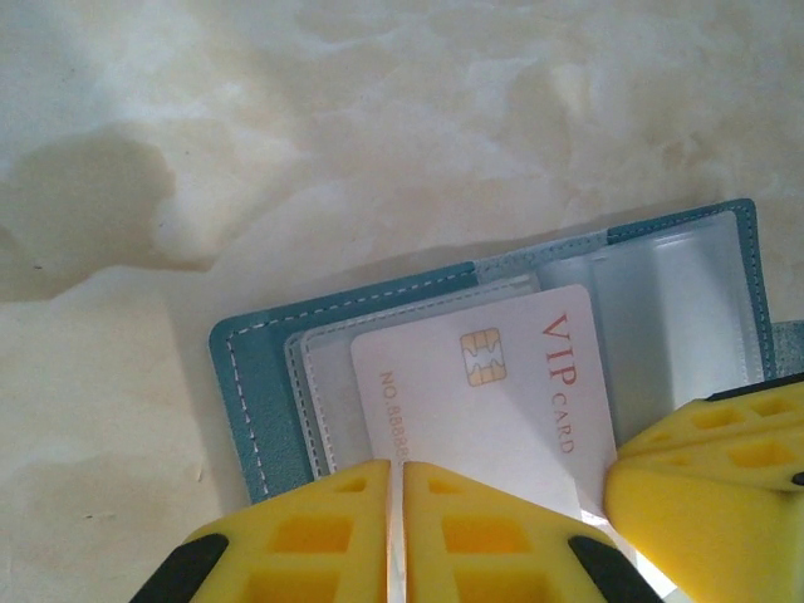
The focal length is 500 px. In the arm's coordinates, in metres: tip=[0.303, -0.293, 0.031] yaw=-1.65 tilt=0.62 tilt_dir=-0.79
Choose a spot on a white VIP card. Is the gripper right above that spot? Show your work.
White VIP card: pixel (503, 402)
Where the gripper would land: (365, 460)
Error right in the picture ≈ 0.024 m
Error up in the picture ≈ 0.014 m
Picture right, in the arm's axes = (cos(yaw), sin(yaw)) = (cos(-1.65), sin(-1.65)) = (-0.079, -0.997)
Picture up, in the arm's axes = (-sin(yaw), cos(yaw)) = (0.997, -0.079)
Move = error right * picture right + error up * picture up = 0.024 * (-0.079, -0.997) + 0.014 * (0.997, -0.079) = (0.012, -0.025) m
Target = tip + move = (0.303, -0.293) + (0.012, -0.025) = (0.315, -0.318) m
Distance to move = sqrt(0.012^2 + (-0.025)^2) = 0.028 m
Lined up (within 0.02 m)? 0.028 >= 0.02, so no
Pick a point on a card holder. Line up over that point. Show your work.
Card holder: pixel (258, 378)
Where the gripper would land: (365, 460)
Error right in the picture ≈ -0.024 m
Error up in the picture ≈ 0.020 m
Picture right, in the arm's axes = (cos(yaw), sin(yaw)) = (cos(-1.65), sin(-1.65)) = (-0.079, -0.997)
Picture up, in the arm's axes = (-sin(yaw), cos(yaw)) = (0.997, -0.079)
Move = error right * picture right + error up * picture up = -0.024 * (-0.079, -0.997) + 0.020 * (0.997, -0.079) = (0.022, 0.022) m
Target = tip + move = (0.303, -0.293) + (0.022, 0.022) = (0.325, -0.271) m
Distance to move = sqrt(0.022^2 + 0.022^2) = 0.031 m
Lined up already (within 0.02 m)? 0.031 >= 0.02, so no
